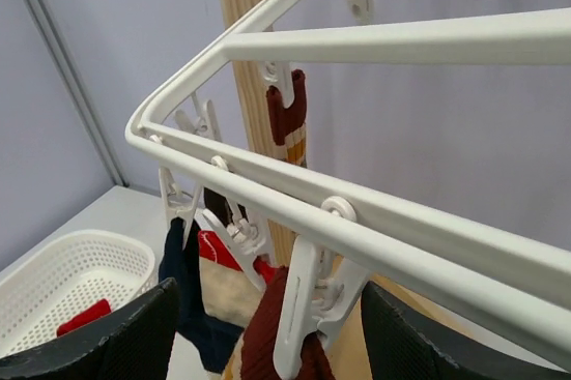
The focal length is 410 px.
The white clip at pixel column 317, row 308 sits 0.021 m from the gripper's fingertips.
